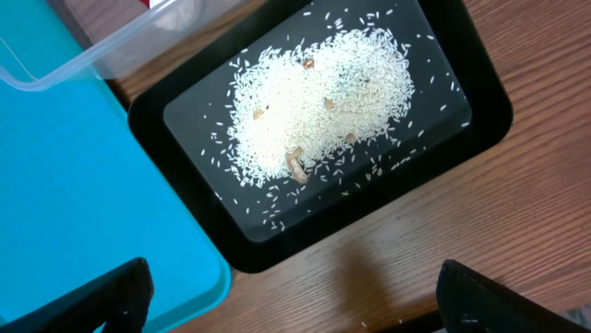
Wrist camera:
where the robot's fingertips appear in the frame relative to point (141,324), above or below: Above
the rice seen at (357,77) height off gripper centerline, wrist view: 31mm up
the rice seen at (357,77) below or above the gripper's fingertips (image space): Above
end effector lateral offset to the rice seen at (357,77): 57mm right
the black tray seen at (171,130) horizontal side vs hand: Left
